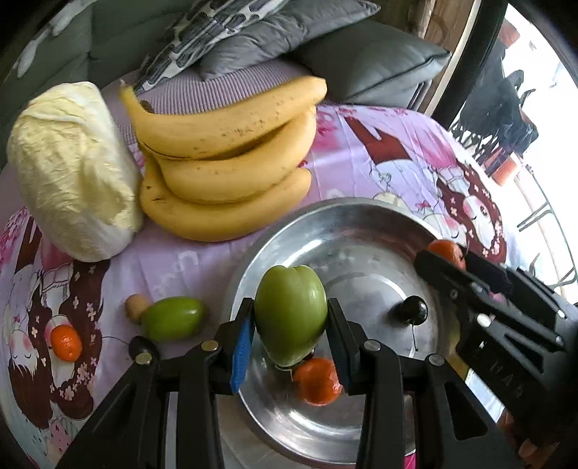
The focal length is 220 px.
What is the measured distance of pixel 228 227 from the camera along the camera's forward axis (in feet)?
0.623

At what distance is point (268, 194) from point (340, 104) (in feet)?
0.978

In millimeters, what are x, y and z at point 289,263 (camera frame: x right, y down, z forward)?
(1, 14, 193)

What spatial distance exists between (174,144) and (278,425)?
0.217m

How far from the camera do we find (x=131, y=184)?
14.8 cm

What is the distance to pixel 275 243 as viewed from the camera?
0.578 feet

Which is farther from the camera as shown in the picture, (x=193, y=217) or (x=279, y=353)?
(x=193, y=217)

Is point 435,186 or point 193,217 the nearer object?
point 193,217

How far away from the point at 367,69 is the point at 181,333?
0.495 metres

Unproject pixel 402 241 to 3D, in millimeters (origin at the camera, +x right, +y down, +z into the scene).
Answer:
(118, -7, 207)

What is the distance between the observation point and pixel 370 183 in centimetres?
25.2

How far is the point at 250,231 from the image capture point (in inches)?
8.14

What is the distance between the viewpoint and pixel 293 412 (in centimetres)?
14.2

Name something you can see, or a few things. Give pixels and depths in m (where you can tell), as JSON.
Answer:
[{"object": "small dark fruit", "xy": [139, 346], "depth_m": 0.139}, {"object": "small orange tangerine", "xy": [65, 342]}, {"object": "smooth green apple-like fruit", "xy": [290, 310], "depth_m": 0.099}, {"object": "small tan fruit", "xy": [133, 305], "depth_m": 0.151}, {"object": "pale Chinese cabbage", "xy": [72, 169]}, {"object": "oval green fruit", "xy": [171, 317], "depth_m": 0.145}]

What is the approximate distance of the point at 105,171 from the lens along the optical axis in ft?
0.316

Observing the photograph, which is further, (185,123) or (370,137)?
(370,137)

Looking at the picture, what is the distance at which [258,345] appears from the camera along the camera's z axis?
0.529 ft

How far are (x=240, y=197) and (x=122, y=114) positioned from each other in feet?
1.281
